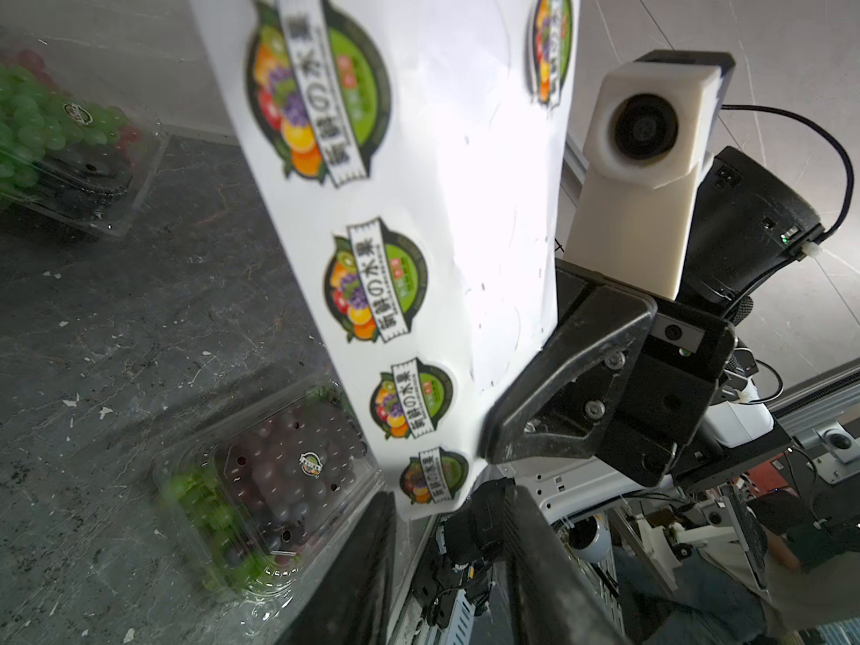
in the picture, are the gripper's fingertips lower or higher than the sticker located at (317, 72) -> Lower
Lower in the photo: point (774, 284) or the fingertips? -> The fingertips
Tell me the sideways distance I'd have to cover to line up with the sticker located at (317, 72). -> Left 1.9 centimetres
